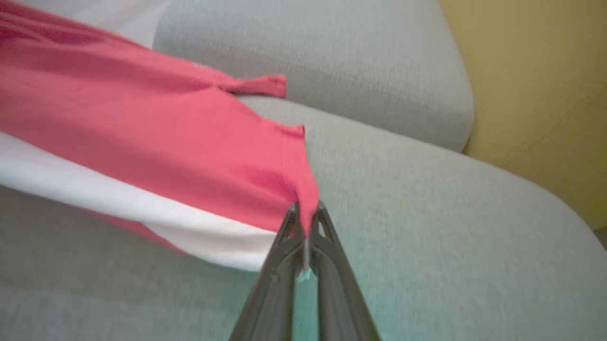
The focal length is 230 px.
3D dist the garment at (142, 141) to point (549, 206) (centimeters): 40.3
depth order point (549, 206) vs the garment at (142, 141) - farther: point (549, 206)
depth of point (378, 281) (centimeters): 14.8
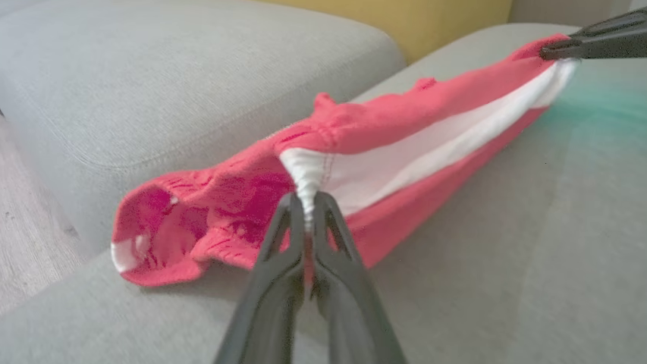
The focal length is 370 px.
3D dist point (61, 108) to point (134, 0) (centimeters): 55.0
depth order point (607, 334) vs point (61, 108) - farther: point (61, 108)
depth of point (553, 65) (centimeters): 28.6
